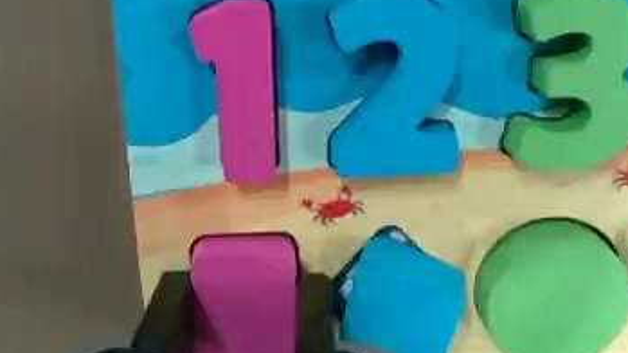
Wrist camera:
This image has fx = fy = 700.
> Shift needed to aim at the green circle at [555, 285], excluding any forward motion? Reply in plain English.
The move is 6.8 cm to the right and 0.7 cm up.
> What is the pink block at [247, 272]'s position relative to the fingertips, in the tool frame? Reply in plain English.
I'd say 0.1 cm to the right, 1.5 cm up and 1.5 cm back.
